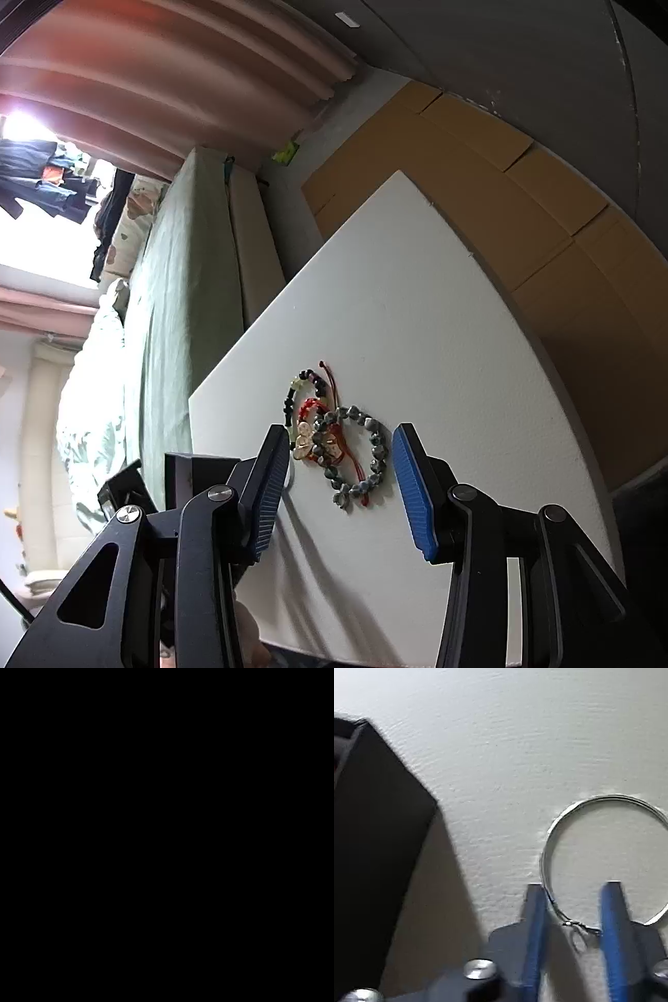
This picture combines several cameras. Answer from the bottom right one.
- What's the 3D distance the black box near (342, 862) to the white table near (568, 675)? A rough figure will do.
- 116 millimeters
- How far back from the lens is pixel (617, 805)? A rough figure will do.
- 132 millimeters
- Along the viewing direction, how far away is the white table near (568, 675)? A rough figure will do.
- 151 millimeters
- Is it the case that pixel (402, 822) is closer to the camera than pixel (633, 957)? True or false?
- False
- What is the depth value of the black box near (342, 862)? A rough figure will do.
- 99 millimeters
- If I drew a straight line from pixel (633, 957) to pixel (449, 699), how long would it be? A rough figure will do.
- 129 millimeters
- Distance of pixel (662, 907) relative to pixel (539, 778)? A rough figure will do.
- 64 millimeters
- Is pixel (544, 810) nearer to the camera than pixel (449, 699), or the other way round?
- Pixel (544, 810)
